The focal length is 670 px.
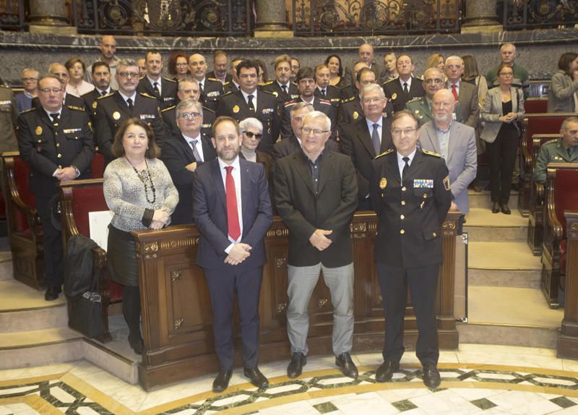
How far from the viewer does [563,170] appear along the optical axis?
16.9ft

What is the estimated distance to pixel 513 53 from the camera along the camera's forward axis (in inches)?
276

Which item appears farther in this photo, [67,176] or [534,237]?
[534,237]

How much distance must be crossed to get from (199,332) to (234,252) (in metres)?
0.74

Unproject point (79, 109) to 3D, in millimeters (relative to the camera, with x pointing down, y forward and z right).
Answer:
(-728, 4980, -1556)

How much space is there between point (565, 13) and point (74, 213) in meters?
7.06

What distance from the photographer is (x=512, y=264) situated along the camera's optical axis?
218 inches

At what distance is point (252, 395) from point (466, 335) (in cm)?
168

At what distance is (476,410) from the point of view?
376 centimetres

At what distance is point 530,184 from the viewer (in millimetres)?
6312

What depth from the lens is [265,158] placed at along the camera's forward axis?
4.66m

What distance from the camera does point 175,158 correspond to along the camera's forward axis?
4383 millimetres

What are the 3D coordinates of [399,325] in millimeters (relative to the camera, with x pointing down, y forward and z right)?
(724, 4105, 676)

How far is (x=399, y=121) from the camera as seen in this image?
3881 mm

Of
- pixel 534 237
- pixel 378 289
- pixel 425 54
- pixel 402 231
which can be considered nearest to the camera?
pixel 402 231

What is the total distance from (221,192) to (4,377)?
1.95 metres

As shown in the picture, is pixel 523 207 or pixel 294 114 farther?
pixel 523 207

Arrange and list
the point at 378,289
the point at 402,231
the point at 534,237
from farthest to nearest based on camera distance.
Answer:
the point at 534,237 → the point at 378,289 → the point at 402,231

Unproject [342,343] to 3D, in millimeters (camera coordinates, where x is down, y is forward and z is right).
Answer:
(854, 4223, 340)

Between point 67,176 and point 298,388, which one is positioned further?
point 67,176

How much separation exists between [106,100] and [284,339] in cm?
226

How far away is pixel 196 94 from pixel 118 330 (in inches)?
71.5

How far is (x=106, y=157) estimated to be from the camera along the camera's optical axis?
16.5 ft
